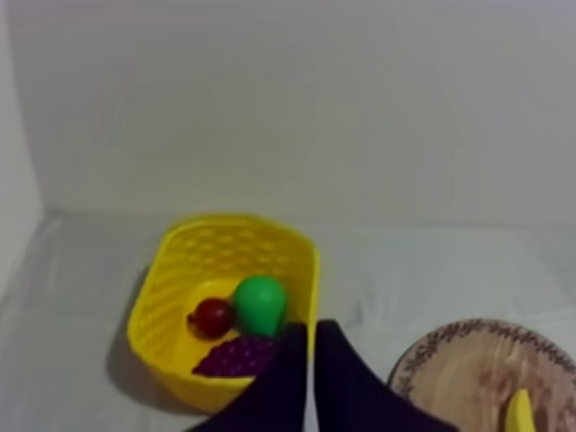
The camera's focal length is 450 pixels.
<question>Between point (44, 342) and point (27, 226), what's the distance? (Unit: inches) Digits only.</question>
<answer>8.7</answer>
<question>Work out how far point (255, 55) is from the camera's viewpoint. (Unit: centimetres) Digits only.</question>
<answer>58.2</answer>
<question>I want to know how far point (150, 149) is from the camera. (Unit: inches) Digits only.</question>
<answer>25.9</answer>
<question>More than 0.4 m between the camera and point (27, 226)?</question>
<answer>yes</answer>
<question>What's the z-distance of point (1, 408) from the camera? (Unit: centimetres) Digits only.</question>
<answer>44.6</answer>
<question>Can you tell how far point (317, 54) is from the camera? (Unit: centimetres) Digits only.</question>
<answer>58.5</answer>
